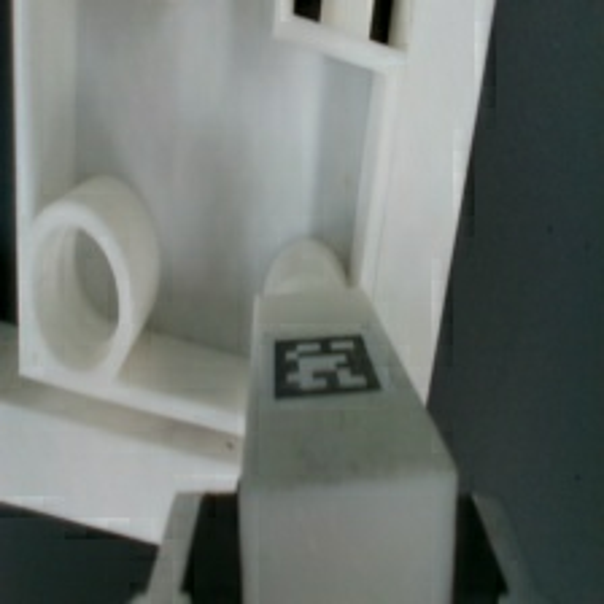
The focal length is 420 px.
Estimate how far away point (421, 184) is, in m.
0.119
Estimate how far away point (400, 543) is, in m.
0.065
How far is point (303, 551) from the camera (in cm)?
6.3
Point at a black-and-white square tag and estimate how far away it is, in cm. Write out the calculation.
Pixel: (335, 362)
Endpoints: (277, 369), (371, 362)
Size in the image = √((371 − 277)² + (369 − 362)²) = 94 px
True size ≈ 1.9 cm
Depth = focal length × true size ÷ size in the image = 420 × 1.9 ÷ 94 = 8.5 cm
